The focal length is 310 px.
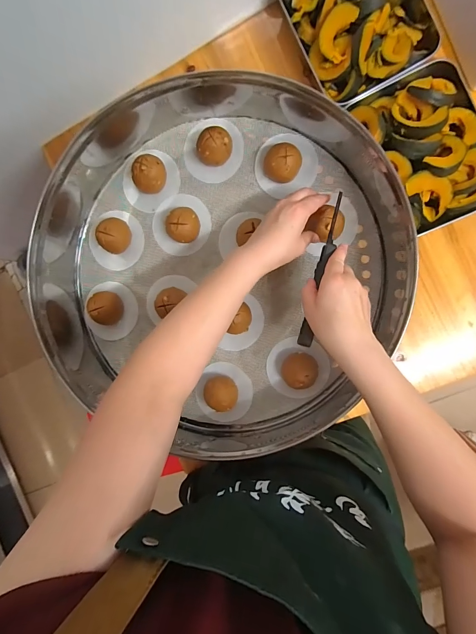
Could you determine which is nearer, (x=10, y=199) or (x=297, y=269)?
(x=297, y=269)

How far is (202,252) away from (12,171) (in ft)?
1.986

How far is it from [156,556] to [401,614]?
0.572 feet

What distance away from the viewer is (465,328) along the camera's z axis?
1.834 ft

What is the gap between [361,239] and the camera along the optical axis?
1.561 feet

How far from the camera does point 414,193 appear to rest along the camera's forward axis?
49.6 cm

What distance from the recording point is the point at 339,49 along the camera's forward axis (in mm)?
515

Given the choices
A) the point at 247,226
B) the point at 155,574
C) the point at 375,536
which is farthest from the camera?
the point at 247,226

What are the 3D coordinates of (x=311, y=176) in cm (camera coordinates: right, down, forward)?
(11.3, -21.6, 47.1)

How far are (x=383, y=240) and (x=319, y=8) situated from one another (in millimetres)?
422

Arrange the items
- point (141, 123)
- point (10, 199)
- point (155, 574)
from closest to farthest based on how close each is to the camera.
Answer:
point (155, 574) < point (141, 123) < point (10, 199)

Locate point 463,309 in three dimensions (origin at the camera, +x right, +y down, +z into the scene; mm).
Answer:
(410, -14, 555)

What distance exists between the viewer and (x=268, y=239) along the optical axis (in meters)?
0.378

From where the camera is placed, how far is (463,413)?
4.199 ft

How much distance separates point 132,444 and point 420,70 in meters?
0.685

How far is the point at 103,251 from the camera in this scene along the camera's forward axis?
1.695 ft

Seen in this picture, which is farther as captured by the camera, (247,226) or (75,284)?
(75,284)

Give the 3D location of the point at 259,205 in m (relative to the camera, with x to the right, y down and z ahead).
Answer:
(0.034, -0.174, 0.474)

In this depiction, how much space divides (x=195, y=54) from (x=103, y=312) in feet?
1.725

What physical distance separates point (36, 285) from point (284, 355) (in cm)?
38.5

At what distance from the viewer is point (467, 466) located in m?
0.272

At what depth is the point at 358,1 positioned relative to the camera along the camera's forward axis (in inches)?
19.10

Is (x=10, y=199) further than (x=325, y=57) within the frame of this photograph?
Yes
